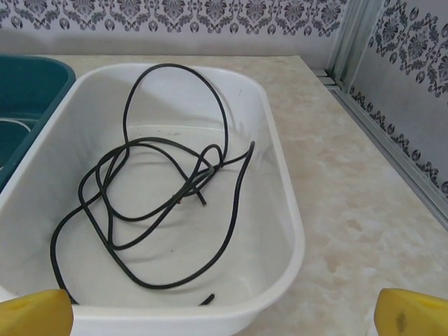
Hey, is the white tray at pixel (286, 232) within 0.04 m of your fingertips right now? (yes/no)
no
